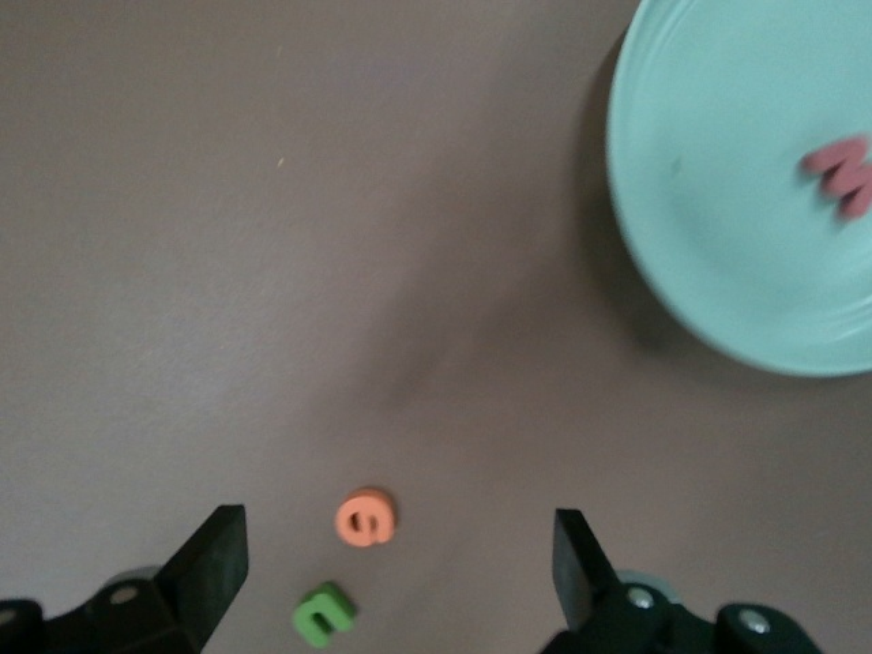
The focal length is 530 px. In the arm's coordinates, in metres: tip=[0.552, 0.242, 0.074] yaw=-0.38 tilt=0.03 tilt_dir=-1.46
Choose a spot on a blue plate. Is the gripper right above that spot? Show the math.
Blue plate: at (730, 87)
Going straight down, the gripper lands at: (411, 433)
Gap right in the picture ≈ 0.137 m
Gap up in the picture ≈ 0.150 m
Picture right, in the arm's axes = (cos(yaw), sin(yaw)) = (cos(-0.38), sin(-0.38)) = (0.929, -0.371)
Picture up, in the arm's axes = (-sin(yaw), cos(yaw)) = (0.371, 0.929)
Move = gap right × picture right + gap up × picture up = 0.137 × (0.929, -0.371) + 0.150 × (0.371, 0.929) = (0.183, 0.089) m
New position = tip + move = (0.552, 0.242) + (0.183, 0.089) = (0.735, 0.331) m
Length of the move = √(0.183² + 0.089²) = 0.203 m
Lined up (within 0.02 m)? 0.203 ≥ 0.02, so no
